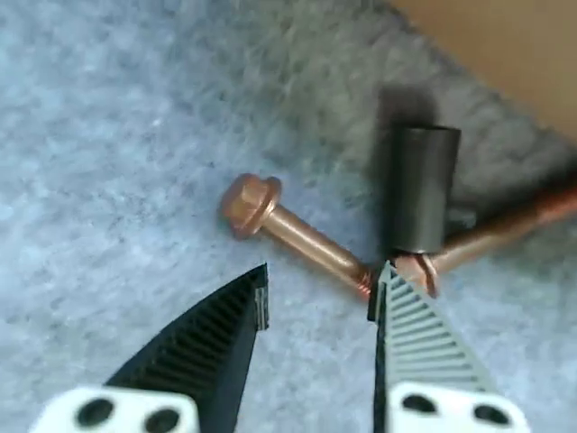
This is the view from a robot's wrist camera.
Question: Depth of the spot at 207,419 from the viewer? [inches]
Answer: about 3.0 in

Question: Need to know how much deeper the spot at 288,384 is than the black sleeve at pixel 422,189. [inches]
Answer: about 1.2 in

Question: How far apart are the spot at 271,179 and the black sleeve at pixel 422,189 in real space, point to point? [inches]
Answer: about 1.6 in

Question: what is distance of the spot at 426,161 to the camera
[inches]
Answer: about 4.3 in

Question: What's the distance to the spot at 271,179 from the camera position? [inches]
Answer: about 4.5 in

Question: Estimate, in the real 3D scene, the distance from the spot at 420,333 to the spot at 242,28. [inches]
Answer: about 3.3 in

Question: Would the spot at 97,161 be more than 7 in from the camera in this shot? (Y/N)
Answer: N

Question: Camera-to-spot at 420,333 range? [inches]
Answer: about 3.6 in

